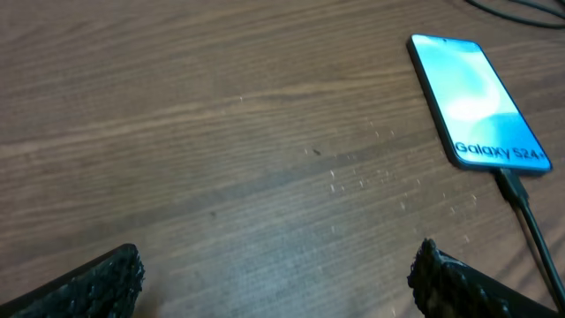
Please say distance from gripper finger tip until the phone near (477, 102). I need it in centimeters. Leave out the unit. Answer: 23.2
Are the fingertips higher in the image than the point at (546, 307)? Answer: yes
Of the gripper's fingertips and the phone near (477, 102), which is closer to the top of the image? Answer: the phone near (477, 102)
